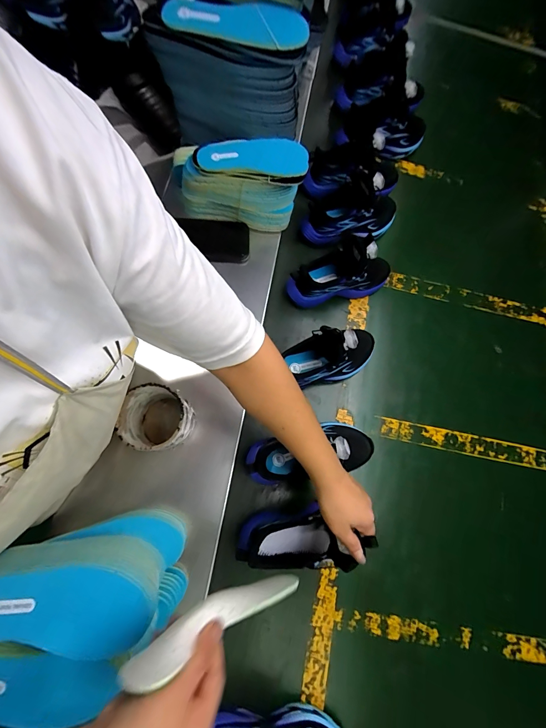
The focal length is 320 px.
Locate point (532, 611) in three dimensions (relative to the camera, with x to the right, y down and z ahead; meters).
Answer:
(0.425, 0.405, 0.516)

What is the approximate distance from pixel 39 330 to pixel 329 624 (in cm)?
54.8

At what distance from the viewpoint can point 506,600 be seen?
0.516 m

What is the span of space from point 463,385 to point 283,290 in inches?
15.17

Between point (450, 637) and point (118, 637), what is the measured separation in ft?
1.607

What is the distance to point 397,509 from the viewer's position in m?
0.534

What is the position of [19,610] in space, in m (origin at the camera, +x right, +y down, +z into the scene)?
(-0.232, 0.225, 0.289)

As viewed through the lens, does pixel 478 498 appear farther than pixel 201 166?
Yes

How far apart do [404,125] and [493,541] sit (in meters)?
0.823

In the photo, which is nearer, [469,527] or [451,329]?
[469,527]

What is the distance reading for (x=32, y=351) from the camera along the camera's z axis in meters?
0.181

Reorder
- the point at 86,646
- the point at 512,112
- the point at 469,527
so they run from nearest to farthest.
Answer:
the point at 86,646 → the point at 469,527 → the point at 512,112

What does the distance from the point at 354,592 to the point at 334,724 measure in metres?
0.155

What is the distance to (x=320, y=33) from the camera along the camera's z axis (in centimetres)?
66.0

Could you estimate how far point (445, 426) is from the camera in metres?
0.570

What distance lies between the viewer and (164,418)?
497 mm

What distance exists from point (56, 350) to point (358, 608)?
547 mm

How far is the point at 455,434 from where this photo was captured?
1.865 feet

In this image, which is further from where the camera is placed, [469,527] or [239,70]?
[469,527]

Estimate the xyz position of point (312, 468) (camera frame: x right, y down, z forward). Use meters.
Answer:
(0.044, 0.116, 0.351)

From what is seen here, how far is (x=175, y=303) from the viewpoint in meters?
0.227

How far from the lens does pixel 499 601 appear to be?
1.682 feet

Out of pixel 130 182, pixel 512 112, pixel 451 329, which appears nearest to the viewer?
pixel 130 182
